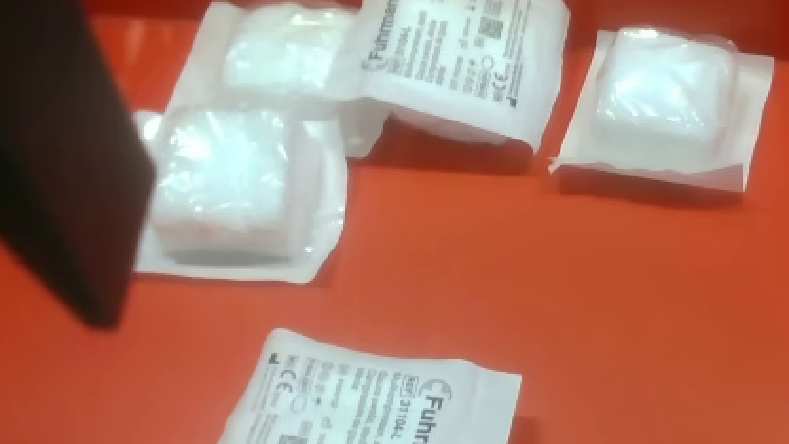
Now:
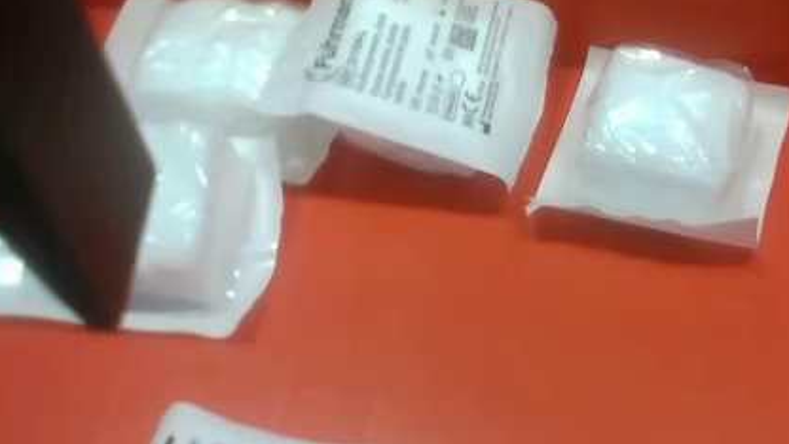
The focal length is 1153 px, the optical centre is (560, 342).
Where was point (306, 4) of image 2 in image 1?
[357, 8]
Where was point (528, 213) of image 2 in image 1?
[551, 171]
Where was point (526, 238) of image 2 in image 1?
[550, 192]
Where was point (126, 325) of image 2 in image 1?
[226, 276]
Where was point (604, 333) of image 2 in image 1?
[618, 266]
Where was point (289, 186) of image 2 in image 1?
[351, 160]
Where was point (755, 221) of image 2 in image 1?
[741, 168]
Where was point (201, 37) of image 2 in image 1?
[275, 38]
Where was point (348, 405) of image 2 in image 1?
[409, 332]
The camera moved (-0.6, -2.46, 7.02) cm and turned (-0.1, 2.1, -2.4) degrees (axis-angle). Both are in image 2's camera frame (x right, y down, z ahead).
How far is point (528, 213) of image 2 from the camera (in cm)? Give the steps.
Match in image 1: (551, 171)
Lens distortion: small
Without the rotation = (551, 171) rotated by (0.1, -2.1, 2.4) degrees = (516, 168)
Shift in y = 168 - 213 = -45 px
Pixels from centre = 168 - 342 = -174 px
Depth = (focal length × move down - pixels from centre × move ahead) / shift = (1153 × (-2.46) - (-174) × 7.02) / (-45) = (-2836.38 - (-1221.48)) / (-45) = -1614.9 / (-45) = 35.9 cm
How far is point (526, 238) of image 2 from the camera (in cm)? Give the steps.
Match in image 1: (550, 192)
Lens distortion: small
Without the rotation = (550, 192) rotated by (0.1, -2.1, 2.4) degrees = (514, 189)
Shift in y = 189 - 238 = -49 px
Pixels from centre = 189 - 342 = -153 px
Depth = (focal length × move down - pixels from centre × move ahead) / shift = (1153 × (-2.46) - (-153) × 7.02) / (-49) = (-2836.38 - (-1074.06)) / (-49) = -1762.32 / (-49) = 36.0 cm
